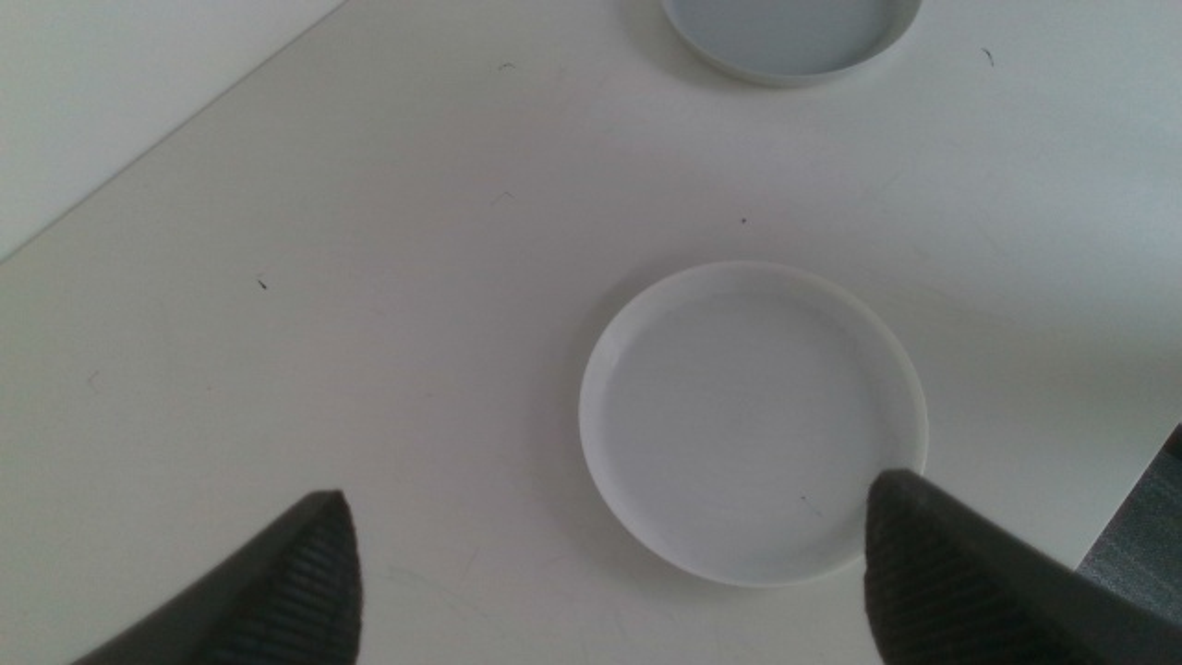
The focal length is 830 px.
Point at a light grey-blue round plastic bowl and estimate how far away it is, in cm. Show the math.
Location: (782, 43)
Edges: (686, 43), (892, 43)
Span in pixels = 892 - 686 = 206 px
True span: about 14.5 cm
Distance = focal length * true span / span in pixels = 830 * 14.5 / 206 = 58.4 cm
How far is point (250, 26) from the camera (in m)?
0.576
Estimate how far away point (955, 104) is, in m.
0.565
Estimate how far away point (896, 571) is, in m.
0.108
